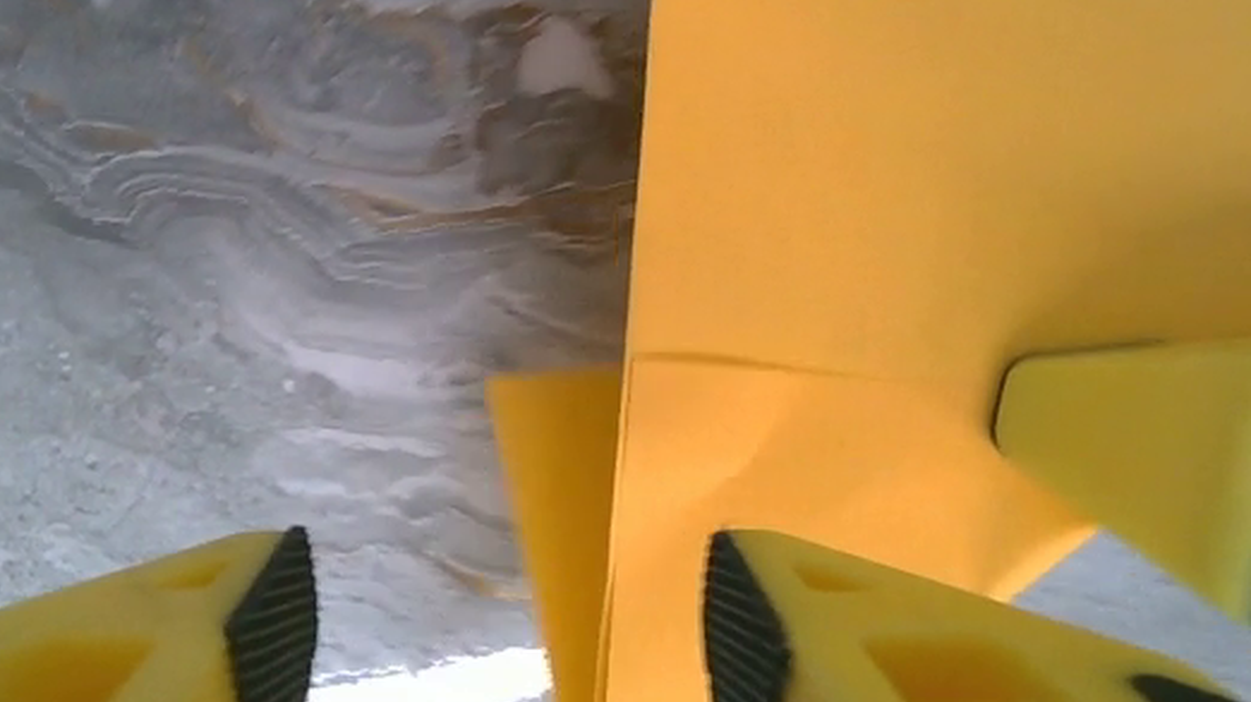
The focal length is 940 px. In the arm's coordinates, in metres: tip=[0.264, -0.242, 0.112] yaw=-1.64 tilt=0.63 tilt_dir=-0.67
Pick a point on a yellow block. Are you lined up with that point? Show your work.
Yellow block: at (1137, 432)
Going straight down, the gripper lands at: (317, 436)
Gap right in the image ≈ 0.092 m
Gap up in the image ≈ 0.009 m
Image right, in the arm's axes = (cos(yaw), sin(yaw)) = (cos(-1.64), sin(-1.64)) = (-0.069, -0.998)
Image up, in the arm's axes = (-sin(yaw), cos(yaw)) = (0.998, -0.069)
Move = gap right · image right + gap up · image up = 0.092 · (-0.069, -0.998) + 0.009 · (0.998, -0.069) = (0.003, -0.092) m
New position = tip + move = (0.264, -0.242) + (0.003, -0.092) = (0.267, -0.334) m
Length of the move = √(0.003² + (-0.092)²) = 0.092 m
Lined up (within 0.02 m)? 0.092 ≥ 0.02, so no
